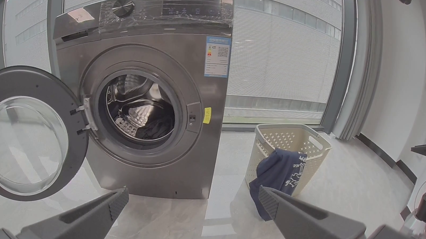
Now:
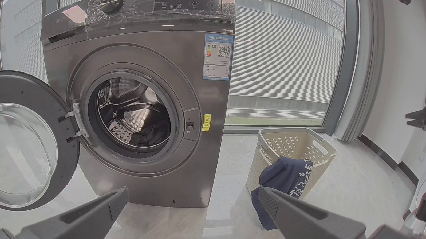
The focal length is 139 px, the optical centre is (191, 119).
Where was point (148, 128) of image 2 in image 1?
[152, 123]
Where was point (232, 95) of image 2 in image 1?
[232, 95]
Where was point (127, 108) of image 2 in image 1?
[132, 104]
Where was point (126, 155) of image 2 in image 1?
[132, 147]
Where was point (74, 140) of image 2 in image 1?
[84, 132]
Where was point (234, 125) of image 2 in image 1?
[234, 123]
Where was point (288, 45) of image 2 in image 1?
[286, 46]
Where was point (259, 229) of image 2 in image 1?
[257, 220]
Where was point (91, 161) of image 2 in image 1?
[98, 154]
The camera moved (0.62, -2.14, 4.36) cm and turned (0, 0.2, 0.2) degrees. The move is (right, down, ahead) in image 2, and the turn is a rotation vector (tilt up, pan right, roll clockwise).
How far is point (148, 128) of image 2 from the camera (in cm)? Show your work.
In image 1: (152, 123)
Lens distortion: small
Without the rotation = (152, 123) rotated by (0, -0.2, -0.2) degrees = (151, 123)
Parallax in y = 123 - 128 = -5 px, too small to triangulate
Depth: about 59.7 cm
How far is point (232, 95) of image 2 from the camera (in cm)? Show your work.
In image 1: (232, 95)
Lens distortion: small
Without the rotation = (232, 95) rotated by (0, -0.2, -0.2) degrees = (231, 95)
Parallax in x = 231 - 232 = -1 px, too small to triangulate
Depth: about 117.3 cm
